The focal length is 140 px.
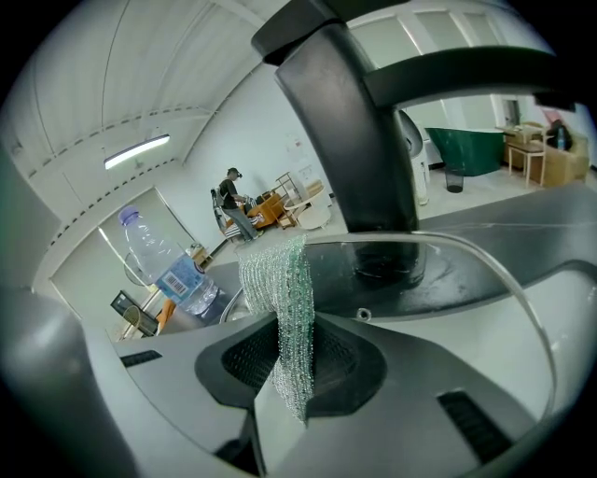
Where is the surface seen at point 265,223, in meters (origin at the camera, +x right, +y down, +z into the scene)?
(-0.543, -0.364, 2.554)

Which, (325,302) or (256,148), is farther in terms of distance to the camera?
(256,148)

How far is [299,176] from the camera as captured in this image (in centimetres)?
200.7

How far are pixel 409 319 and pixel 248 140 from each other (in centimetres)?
303.2

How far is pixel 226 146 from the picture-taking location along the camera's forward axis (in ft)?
7.797

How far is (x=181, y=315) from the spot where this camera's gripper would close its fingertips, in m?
0.265

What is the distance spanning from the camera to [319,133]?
0.206 ft

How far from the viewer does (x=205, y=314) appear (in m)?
0.184

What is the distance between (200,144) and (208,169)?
63.4cm

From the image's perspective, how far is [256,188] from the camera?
9.159 ft

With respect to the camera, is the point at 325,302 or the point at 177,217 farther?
the point at 177,217

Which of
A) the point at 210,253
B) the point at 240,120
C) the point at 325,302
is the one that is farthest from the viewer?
the point at 210,253

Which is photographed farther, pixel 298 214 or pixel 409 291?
pixel 298 214

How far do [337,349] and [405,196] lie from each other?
9.2 centimetres

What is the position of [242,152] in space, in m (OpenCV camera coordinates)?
(-1.030, -1.775, 2.387)

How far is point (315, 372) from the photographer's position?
82 millimetres

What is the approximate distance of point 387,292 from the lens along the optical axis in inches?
3.45

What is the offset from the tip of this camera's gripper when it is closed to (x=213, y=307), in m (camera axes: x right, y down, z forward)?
(-0.119, 0.046, 0.083)

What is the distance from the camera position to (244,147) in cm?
230.8

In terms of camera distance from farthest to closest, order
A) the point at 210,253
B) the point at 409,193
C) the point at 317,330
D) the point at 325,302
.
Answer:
the point at 210,253, the point at 325,302, the point at 317,330, the point at 409,193

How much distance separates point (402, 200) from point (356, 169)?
0.030 meters

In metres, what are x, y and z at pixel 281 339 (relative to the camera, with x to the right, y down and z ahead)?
(-0.009, 0.067, 0.087)

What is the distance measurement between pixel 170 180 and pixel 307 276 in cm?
435.0

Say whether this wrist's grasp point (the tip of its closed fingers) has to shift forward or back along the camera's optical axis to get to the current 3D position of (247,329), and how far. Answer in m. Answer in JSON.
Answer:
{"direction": "back", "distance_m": 0.035}

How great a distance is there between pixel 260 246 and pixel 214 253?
79.07 inches

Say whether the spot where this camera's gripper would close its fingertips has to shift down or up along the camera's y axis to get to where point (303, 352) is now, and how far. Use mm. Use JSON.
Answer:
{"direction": "down", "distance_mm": 23}

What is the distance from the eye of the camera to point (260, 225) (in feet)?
8.619
